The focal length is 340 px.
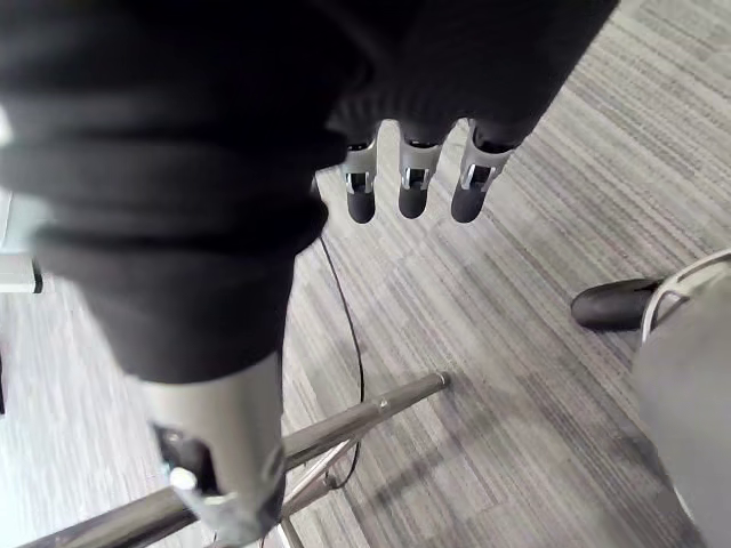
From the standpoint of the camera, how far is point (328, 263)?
0.831 meters

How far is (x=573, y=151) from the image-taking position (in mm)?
544

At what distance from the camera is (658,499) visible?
46.6 cm

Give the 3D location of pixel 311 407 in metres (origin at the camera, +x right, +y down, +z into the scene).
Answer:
(-0.111, 0.291, 0.842)

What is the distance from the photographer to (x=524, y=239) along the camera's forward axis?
0.579 meters

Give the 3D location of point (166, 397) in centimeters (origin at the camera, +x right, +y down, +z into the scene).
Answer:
(-4.7, 2.7, 8.6)

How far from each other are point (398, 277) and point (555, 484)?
43.4 centimetres

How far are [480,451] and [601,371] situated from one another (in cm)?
23.6

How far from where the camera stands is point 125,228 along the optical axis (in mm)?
54

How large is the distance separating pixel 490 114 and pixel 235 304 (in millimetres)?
70

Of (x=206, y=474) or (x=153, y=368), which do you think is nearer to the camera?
(x=153, y=368)

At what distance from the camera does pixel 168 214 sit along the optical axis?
0.174ft

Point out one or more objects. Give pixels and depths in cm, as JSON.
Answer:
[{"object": "steel table leg", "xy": [343, 429], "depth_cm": 44.1}]

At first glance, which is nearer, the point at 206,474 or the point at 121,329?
the point at 121,329

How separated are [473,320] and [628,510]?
342mm

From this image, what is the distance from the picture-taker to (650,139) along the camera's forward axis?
0.489 meters

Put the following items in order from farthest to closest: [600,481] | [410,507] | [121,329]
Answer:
[410,507]
[600,481]
[121,329]

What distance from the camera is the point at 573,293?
1.761 feet
